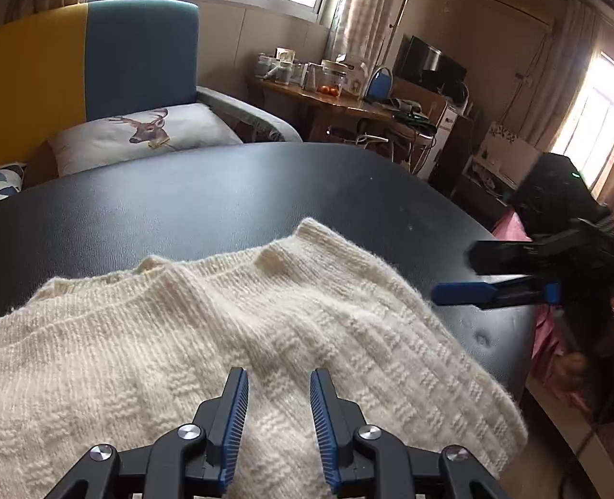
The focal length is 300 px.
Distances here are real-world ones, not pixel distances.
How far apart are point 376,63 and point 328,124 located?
0.754 m

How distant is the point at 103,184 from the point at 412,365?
38.7 cm

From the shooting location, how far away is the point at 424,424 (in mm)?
134

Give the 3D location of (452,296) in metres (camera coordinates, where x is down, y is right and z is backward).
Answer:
(0.034, 0.117, -0.214)

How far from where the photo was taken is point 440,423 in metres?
0.137

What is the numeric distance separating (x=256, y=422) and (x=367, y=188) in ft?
1.424

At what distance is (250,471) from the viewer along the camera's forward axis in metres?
0.099

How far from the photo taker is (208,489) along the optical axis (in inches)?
2.10

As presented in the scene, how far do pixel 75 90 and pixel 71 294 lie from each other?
801 mm

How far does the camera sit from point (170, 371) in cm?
12.6

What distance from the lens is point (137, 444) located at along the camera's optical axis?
90mm

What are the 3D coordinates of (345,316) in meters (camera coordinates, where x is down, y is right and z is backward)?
(0.041, 0.024, -0.180)

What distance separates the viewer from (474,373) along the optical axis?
0.171 metres

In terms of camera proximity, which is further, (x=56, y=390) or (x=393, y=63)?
(x=393, y=63)

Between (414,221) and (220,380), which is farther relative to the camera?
(414,221)

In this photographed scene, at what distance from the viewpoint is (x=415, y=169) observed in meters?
1.942

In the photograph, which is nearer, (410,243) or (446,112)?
(410,243)

